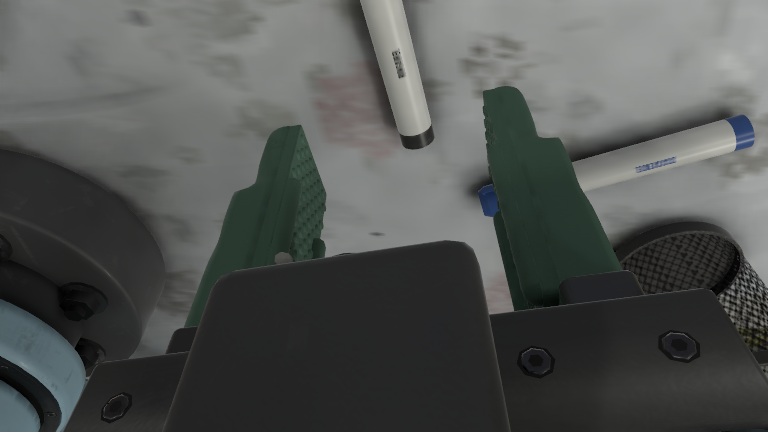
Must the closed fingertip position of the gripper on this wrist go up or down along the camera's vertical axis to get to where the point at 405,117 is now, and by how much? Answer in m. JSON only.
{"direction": "up", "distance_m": 0.025}

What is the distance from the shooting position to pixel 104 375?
0.08 metres

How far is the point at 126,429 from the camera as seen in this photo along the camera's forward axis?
72 millimetres

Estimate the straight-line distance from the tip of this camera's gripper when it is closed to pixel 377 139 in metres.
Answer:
0.12

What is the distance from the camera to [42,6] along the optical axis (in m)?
0.23

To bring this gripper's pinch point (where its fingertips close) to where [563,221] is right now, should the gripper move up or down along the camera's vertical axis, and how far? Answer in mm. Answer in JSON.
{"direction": "down", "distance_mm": 23}

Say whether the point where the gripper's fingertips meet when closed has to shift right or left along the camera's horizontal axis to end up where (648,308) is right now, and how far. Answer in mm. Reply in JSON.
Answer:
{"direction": "right", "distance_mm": 32}

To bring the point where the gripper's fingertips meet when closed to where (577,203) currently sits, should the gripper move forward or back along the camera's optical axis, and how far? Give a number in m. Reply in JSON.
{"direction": "back", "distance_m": 0.056}

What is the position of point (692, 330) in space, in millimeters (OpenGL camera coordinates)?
(40, -15, -66)

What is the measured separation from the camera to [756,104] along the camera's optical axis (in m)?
0.26

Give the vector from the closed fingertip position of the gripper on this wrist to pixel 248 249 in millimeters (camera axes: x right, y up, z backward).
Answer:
(-34, -29, 46)

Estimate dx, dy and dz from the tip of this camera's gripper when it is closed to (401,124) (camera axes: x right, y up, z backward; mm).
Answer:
(4, 23, -89)

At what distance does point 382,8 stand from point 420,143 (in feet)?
0.22

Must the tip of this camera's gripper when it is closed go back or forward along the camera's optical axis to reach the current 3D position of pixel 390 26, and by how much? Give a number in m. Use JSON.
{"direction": "forward", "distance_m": 0.056}

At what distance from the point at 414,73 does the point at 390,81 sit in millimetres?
11

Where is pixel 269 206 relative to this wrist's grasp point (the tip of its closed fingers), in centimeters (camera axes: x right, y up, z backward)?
(-3.2, -1.9, 3.4)

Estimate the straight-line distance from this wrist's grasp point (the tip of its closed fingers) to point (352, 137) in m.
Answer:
0.12

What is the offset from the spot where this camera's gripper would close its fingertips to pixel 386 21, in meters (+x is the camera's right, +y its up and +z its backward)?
(-0.003, 0.059, -0.055)

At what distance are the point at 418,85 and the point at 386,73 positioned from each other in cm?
1.6

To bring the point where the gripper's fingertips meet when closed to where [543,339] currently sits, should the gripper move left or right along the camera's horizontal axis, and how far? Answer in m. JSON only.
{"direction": "right", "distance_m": 0.017}
